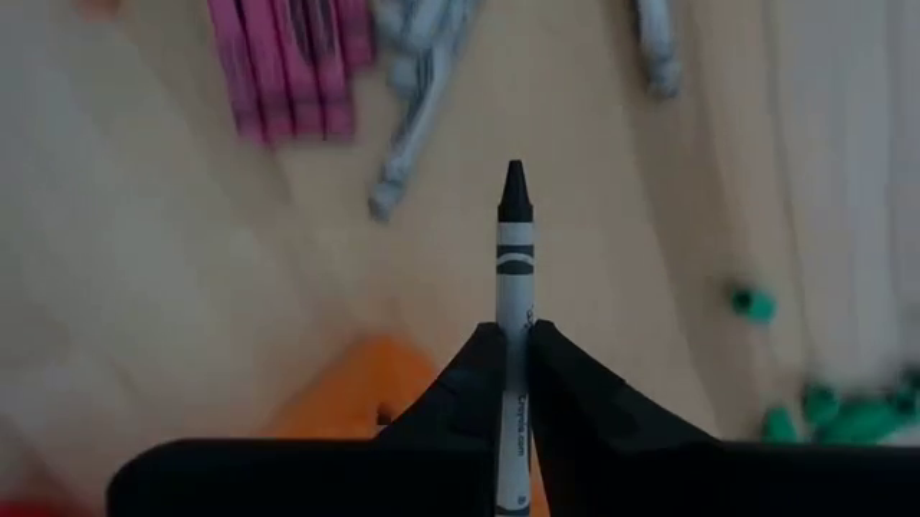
<question>Poking the magenta crayon seen at 266,52 so it drifts toward the grey crayon seen at 515,208: right or left side, as the camera sees it?</question>
<answer>Left</answer>
<question>Working rightmost-first in the camera view, which should be grasped before the other, the grey crayon seen at 515,208 or the magenta crayon seen at 266,52?</question>
<answer>The grey crayon</answer>
<question>Starting from the centre of the picture, which direction leads away from the pink crayon seen at 298,91, left or right?</question>
<answer>Right</answer>
<question>Ignoring the half of the frame that the pink crayon seen at 298,91 is missing from, which half remains to look at, left or right?</question>
<answer>Left</answer>
<question>If the image were displayed upside down on a monitor, which of the grey crayon seen at 515,208 or the magenta crayon seen at 266,52 would a viewer see further up the screen?</question>
<answer>The grey crayon</answer>
